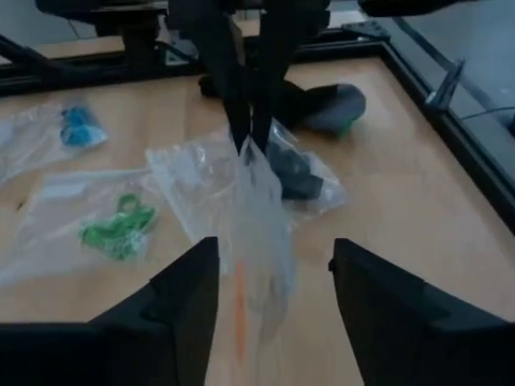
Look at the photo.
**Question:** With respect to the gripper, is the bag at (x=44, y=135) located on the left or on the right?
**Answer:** Left

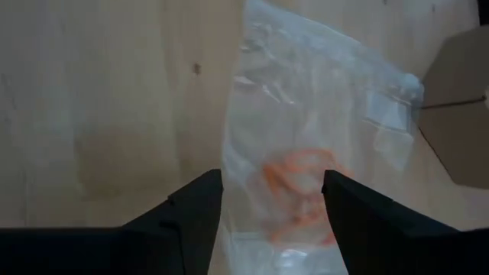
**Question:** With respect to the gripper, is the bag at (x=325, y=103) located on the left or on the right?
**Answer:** Right

